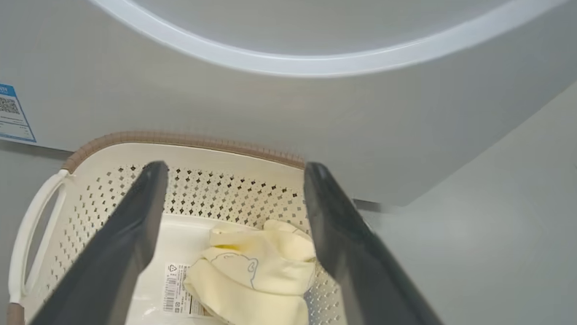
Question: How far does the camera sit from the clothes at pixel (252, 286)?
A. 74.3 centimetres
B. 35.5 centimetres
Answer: B.

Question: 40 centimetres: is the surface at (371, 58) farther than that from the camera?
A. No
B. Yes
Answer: A.

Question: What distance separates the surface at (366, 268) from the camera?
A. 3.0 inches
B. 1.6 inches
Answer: A.

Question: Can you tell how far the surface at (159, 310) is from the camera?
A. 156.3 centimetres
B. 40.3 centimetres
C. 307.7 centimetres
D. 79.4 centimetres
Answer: B.

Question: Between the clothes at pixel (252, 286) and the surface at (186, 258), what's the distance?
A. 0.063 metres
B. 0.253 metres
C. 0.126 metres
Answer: C.

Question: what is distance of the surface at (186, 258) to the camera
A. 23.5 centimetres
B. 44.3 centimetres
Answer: B.

